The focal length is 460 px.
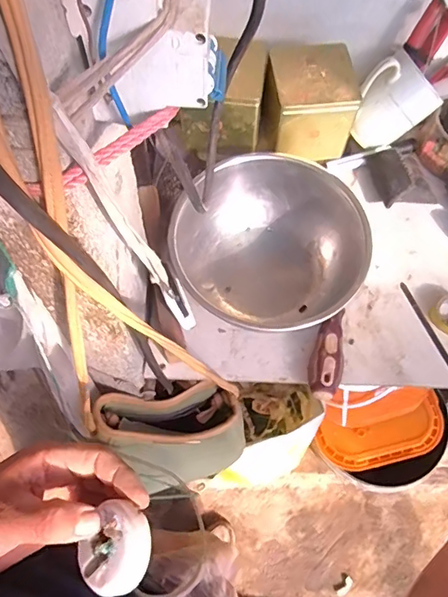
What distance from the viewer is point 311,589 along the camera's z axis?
49.98 inches

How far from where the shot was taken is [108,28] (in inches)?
8.26

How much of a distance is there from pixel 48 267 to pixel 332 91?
0.337 metres

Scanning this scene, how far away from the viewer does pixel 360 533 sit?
132.4cm

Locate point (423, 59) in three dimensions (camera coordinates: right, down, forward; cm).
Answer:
(23.4, -28.0, 54.4)

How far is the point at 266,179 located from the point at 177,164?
224 mm

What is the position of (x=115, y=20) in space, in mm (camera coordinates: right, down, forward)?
(-49, -125, 209)

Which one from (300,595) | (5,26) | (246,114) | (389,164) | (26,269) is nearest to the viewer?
(5,26)

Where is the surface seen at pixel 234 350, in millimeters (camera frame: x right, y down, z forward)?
(11, 55, 498)

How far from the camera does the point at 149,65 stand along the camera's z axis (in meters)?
0.236

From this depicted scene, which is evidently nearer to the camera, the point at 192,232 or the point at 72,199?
the point at 72,199

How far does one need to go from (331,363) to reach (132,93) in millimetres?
312

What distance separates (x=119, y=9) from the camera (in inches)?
8.15

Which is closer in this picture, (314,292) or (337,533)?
(314,292)

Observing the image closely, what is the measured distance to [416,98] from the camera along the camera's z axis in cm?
53.5

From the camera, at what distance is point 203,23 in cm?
21.9

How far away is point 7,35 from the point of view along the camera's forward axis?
5.95 inches

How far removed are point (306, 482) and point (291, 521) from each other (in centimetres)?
11.4

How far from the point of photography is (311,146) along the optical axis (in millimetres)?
518

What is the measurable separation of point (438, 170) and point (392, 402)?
0.446 metres

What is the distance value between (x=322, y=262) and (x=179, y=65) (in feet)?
1.091

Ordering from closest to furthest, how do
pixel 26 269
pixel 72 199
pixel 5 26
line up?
pixel 5 26
pixel 72 199
pixel 26 269

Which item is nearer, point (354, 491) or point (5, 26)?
point (5, 26)
